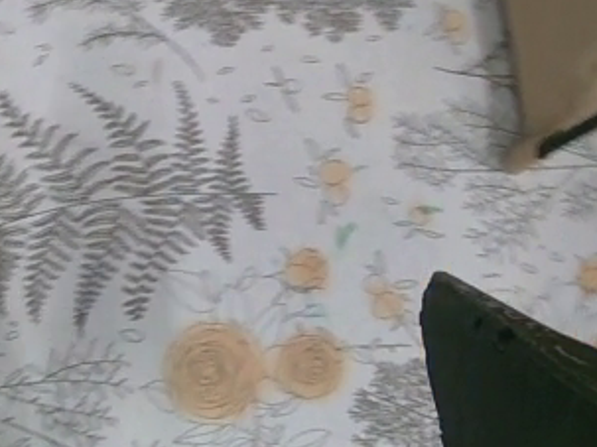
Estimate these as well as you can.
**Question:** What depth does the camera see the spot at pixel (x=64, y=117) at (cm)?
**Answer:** about 30.1 cm

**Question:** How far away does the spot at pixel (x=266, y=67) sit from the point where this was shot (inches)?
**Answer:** about 13.0 in

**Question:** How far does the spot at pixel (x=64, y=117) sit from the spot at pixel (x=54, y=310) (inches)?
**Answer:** about 3.1 in

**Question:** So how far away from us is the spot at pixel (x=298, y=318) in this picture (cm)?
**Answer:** about 32.4 cm

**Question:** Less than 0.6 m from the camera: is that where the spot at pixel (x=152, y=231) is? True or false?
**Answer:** true

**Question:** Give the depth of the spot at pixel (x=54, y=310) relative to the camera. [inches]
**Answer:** about 11.5 in

